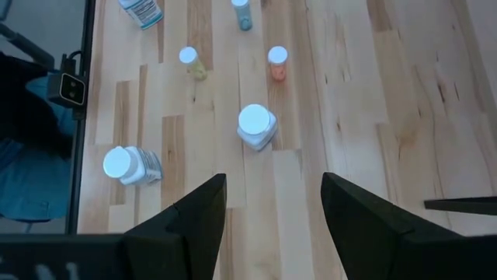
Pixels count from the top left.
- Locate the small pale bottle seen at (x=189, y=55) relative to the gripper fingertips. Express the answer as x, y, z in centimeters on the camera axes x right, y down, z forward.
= (-10.4, -14.4, 25.8)
